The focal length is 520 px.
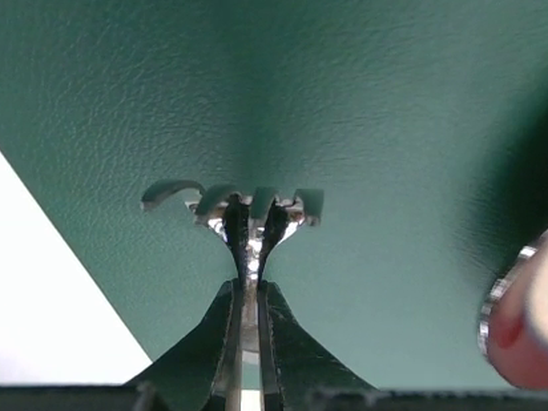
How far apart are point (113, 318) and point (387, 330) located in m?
0.112

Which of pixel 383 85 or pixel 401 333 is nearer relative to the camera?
pixel 383 85

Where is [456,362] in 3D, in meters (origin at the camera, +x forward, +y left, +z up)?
(0.226, -0.080, -0.069)

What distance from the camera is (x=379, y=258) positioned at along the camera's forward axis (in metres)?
0.166

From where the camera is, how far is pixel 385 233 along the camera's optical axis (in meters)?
0.154

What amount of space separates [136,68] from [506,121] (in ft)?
0.269

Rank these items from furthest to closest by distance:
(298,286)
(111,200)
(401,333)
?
(401,333) → (298,286) → (111,200)

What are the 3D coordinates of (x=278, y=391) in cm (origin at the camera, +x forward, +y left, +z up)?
(7.2, -0.1, -2.6)

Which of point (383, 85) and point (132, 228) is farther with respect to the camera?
point (132, 228)

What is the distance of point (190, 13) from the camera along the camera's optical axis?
3.99 inches

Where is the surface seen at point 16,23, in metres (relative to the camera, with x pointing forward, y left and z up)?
(0.105, 0.052, 0.037)

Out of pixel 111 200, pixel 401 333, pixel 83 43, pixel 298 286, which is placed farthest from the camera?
pixel 401 333

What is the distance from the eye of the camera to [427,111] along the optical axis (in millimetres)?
117

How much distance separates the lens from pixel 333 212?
148 mm

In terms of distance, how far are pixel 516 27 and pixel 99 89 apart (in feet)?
0.285

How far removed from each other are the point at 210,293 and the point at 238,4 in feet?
0.383

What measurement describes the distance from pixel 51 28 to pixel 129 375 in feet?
0.684

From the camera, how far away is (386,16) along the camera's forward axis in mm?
100

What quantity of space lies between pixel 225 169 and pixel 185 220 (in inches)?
1.08

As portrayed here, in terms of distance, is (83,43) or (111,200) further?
(111,200)

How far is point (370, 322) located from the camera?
0.661 ft

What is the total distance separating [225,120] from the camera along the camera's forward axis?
0.402ft

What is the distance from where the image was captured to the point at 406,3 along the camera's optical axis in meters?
0.097
